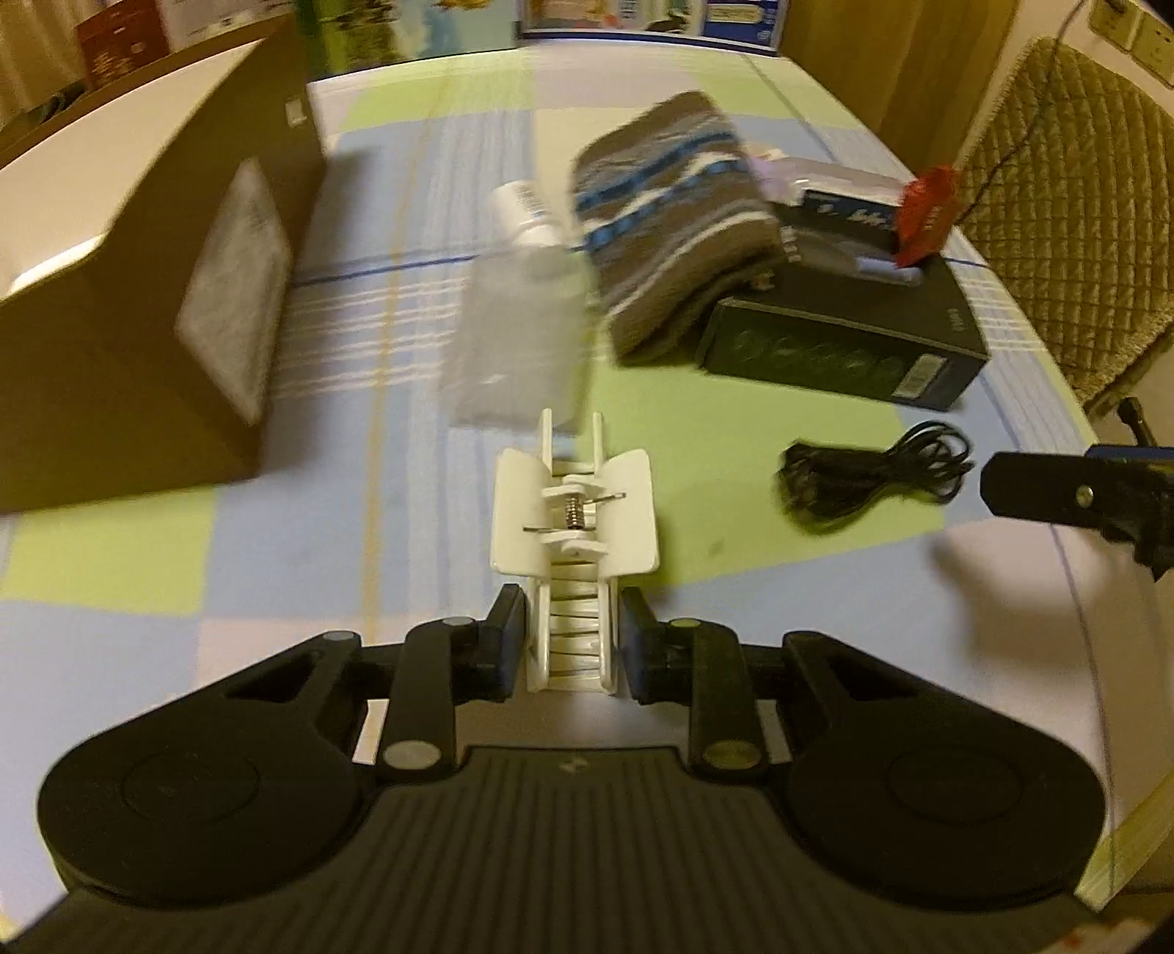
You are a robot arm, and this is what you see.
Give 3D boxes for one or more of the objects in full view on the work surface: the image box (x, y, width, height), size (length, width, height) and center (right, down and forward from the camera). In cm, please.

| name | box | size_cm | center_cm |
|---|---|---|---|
| black coiled cable | [779, 421, 195, 100] | [11.5, 3.3, 1.9] | [12.7, -0.3, 19.3] |
| clear plastic bottle | [440, 182, 150, 247] | [11.8, 5.8, 2.3] | [-2.7, -7.9, 22.2] |

